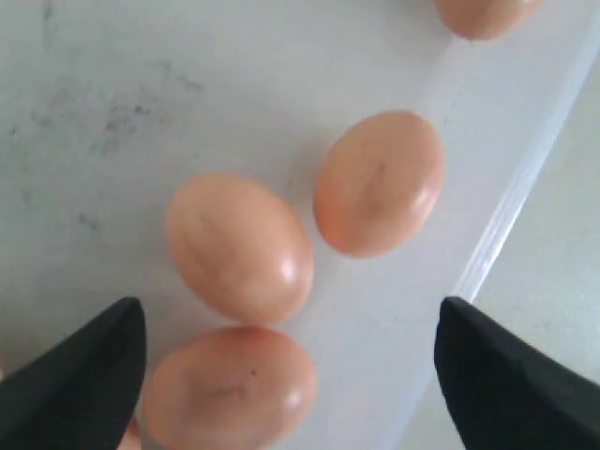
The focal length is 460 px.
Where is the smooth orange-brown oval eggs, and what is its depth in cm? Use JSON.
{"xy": [240, 245], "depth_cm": 13.9}
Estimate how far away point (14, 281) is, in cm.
16.2
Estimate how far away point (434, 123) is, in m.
0.20
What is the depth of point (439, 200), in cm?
20.7
